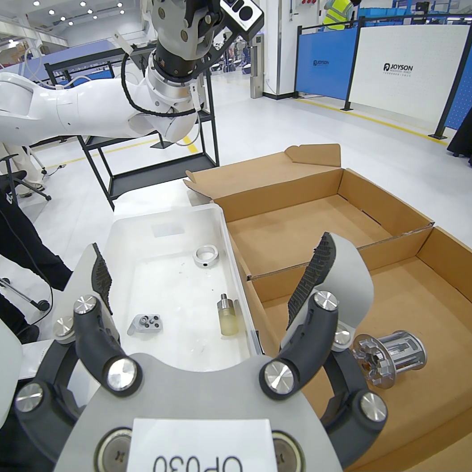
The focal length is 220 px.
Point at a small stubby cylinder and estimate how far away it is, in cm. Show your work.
Pixel: (228, 317)
Edges: (224, 293), (230, 336)
Apparent size = √((230 - 224)² + (336 - 293)²) = 43 px
Real size ≈ 6.0 cm
Depth = focal length · real size / apparent size = 220 · 6.0 / 43 = 30.7 cm
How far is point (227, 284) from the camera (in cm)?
36.0
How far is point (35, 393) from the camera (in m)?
0.06
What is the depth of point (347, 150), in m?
2.25
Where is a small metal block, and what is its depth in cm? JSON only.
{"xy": [146, 322], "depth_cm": 31.0}
